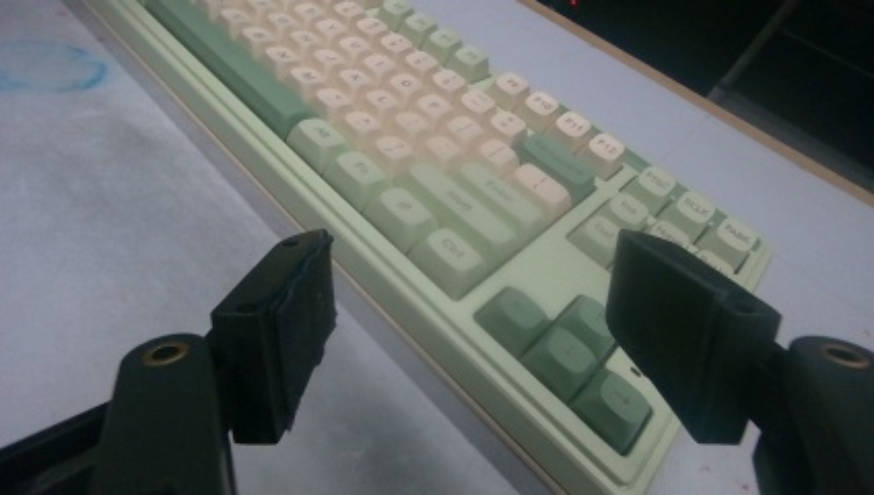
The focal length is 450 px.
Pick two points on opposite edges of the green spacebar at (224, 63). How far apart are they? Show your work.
True span ≈ 1.8 cm
Edge pixels: (214, 75), (241, 46)
Span in pixels = √((241 - 214)² + (75 - 46)²) = 40 px
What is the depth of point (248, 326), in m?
0.066
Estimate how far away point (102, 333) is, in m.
0.128
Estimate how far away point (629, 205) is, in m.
0.181
